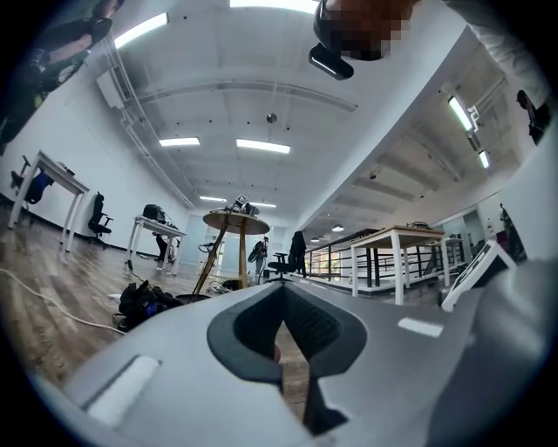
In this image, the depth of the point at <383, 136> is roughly 4.12 metres.
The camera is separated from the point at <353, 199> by 15.58 metres.
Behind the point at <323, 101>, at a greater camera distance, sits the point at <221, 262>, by 9.40 metres.
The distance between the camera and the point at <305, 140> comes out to 9.26 metres.
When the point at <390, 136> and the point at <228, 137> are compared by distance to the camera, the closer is the point at <390, 136>.
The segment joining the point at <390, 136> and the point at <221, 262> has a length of 18.64 metres.
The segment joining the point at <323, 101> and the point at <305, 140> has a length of 3.61 metres.
